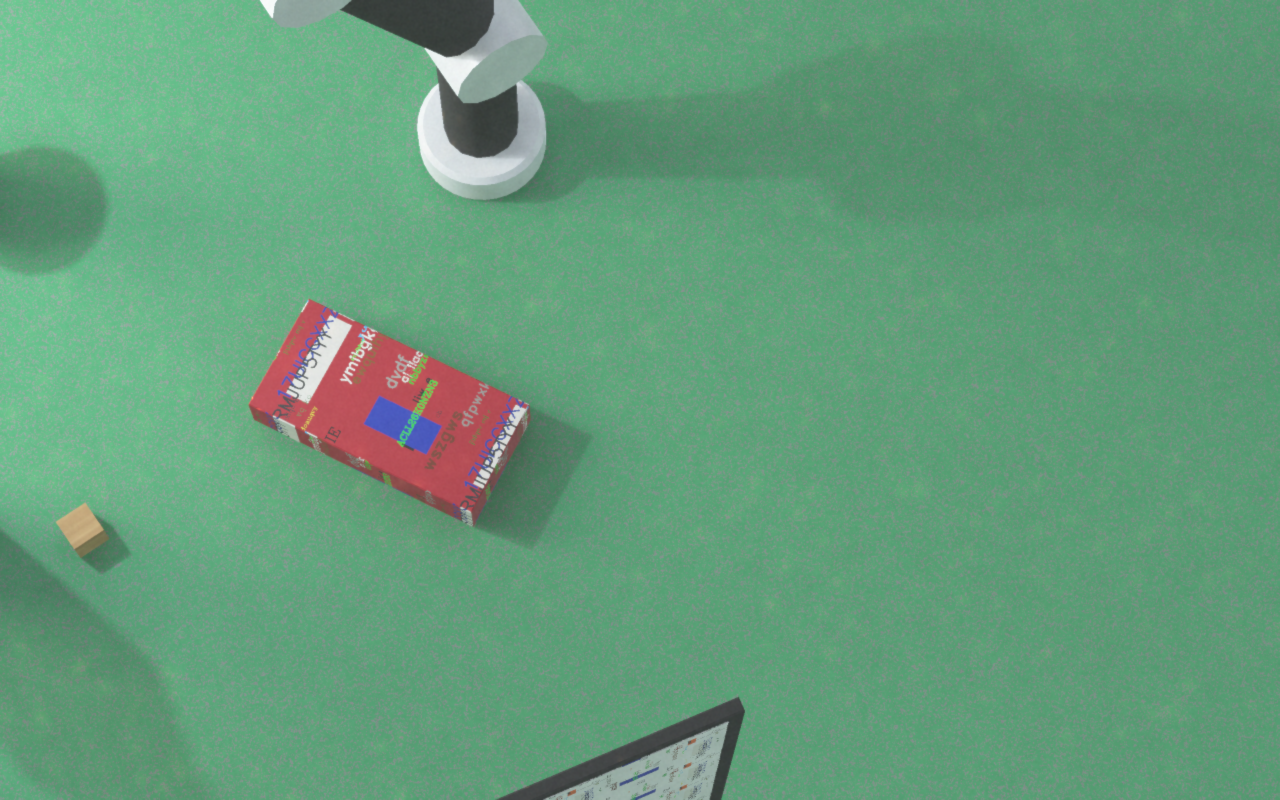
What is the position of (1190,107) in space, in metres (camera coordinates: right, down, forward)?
(0.396, -0.210, 1.976)

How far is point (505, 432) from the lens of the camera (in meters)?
1.85

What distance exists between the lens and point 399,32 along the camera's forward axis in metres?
1.67

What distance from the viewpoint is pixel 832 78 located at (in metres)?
1.98

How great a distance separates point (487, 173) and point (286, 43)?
0.19 metres

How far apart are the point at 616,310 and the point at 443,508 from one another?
18.8 centimetres

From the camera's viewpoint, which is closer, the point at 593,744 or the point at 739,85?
the point at 593,744

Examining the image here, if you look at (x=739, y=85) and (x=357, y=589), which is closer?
(x=357, y=589)

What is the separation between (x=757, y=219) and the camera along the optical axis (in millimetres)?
1943

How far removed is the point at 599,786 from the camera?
140.4cm

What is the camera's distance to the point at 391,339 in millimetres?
1873

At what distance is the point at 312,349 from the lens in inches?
73.60

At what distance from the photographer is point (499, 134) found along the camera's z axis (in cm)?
188.8

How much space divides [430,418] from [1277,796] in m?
0.62

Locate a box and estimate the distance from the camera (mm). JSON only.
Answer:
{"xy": [390, 412], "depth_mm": 1857}

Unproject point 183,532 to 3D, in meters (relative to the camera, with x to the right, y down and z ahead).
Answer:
(-0.310, 0.090, 1.865)

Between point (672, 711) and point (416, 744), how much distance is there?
0.562 ft
